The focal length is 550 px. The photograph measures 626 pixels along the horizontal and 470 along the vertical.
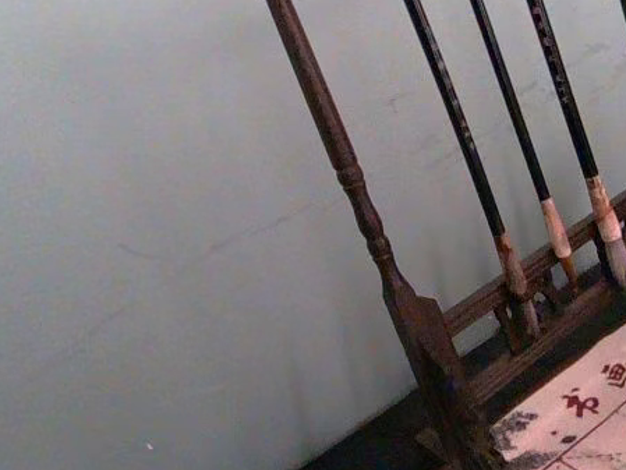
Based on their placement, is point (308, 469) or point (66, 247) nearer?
point (66, 247)

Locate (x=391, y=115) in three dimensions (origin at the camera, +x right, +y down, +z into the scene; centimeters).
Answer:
(5.8, -8.8, 40.0)

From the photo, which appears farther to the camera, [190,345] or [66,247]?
[190,345]

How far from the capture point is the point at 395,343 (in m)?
0.41

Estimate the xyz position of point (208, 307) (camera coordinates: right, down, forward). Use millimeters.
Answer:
(-68, 47, 367)

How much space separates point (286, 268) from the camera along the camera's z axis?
38.1 cm

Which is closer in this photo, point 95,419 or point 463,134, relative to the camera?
point 463,134

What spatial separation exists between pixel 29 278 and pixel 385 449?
0.24m

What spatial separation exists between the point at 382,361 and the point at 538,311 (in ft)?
0.45

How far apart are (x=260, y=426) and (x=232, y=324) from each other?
7.6cm

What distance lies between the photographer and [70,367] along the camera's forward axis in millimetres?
346

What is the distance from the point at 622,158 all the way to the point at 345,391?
32.3 cm

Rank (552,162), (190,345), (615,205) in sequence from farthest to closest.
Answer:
(552,162) > (190,345) > (615,205)

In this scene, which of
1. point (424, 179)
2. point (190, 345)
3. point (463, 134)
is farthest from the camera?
point (424, 179)

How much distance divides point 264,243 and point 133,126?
11.2 cm

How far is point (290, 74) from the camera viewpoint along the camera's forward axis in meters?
0.37

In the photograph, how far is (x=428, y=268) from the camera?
1.392 feet

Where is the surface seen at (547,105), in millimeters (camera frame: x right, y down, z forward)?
(195, -108, 444)

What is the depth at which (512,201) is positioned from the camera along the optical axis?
1.446 ft

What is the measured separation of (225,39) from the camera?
34.9cm

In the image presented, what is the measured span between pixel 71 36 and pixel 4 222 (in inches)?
4.52

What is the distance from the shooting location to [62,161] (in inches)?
12.92

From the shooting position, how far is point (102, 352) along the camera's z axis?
1.147 feet
